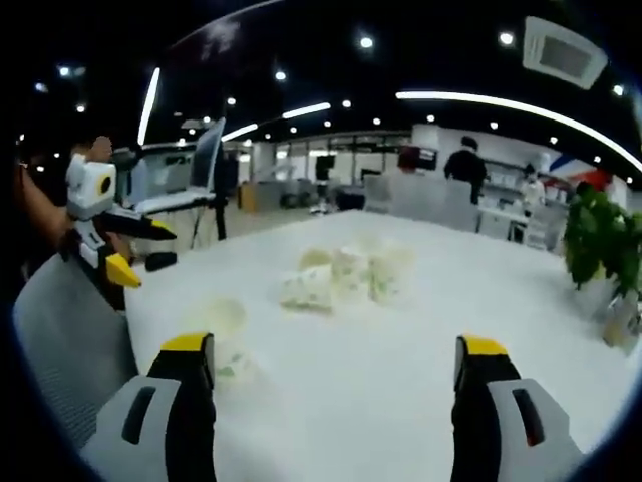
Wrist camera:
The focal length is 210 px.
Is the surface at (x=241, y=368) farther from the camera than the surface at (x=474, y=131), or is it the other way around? surface at (x=474, y=131)
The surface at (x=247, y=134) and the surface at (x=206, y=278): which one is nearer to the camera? surface at (x=206, y=278)
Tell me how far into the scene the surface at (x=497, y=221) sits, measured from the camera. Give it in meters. 2.09
